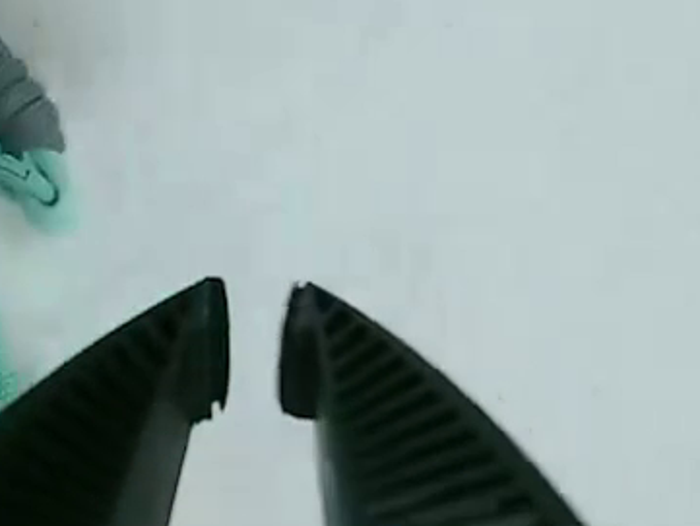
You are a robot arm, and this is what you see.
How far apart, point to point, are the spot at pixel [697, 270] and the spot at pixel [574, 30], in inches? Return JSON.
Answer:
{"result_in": 2.8}
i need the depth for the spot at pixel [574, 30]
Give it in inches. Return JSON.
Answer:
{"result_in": 8.7}
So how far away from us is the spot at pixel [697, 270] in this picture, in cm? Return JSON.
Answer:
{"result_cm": 23.8}
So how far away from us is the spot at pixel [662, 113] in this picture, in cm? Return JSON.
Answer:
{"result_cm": 23.0}
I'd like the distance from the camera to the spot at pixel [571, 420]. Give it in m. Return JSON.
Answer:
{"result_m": 0.235}
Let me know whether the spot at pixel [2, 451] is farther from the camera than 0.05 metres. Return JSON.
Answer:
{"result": true}
